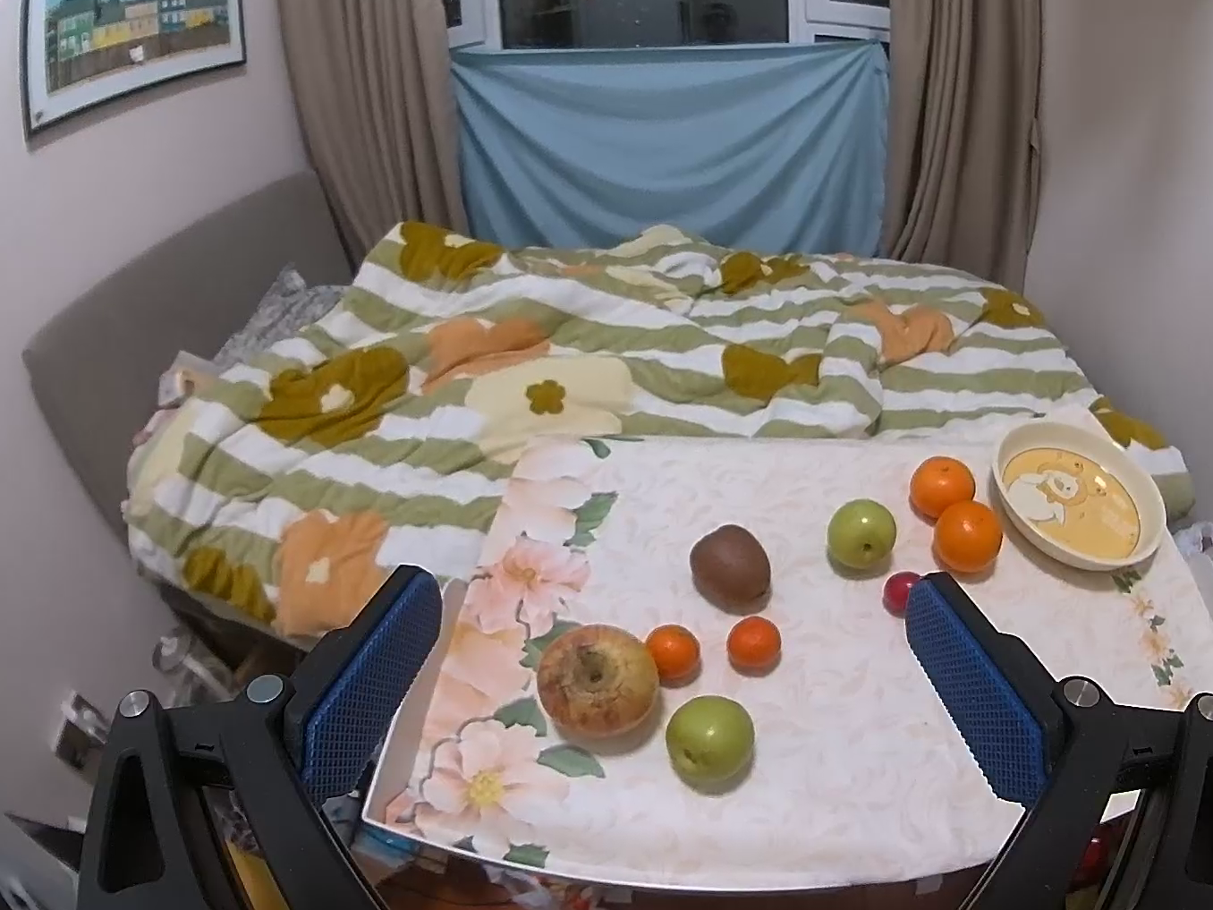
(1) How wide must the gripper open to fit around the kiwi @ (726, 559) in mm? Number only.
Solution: 55
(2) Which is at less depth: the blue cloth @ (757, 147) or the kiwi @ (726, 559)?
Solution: kiwi
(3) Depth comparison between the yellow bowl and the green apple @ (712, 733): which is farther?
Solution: yellow bowl
